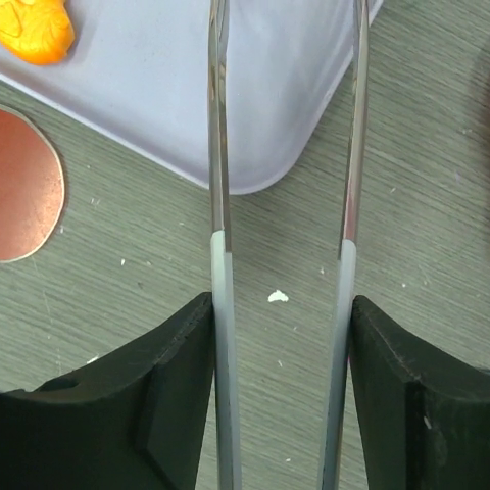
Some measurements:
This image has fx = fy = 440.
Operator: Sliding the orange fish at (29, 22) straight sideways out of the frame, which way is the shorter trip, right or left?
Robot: left
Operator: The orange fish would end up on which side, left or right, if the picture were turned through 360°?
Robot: left
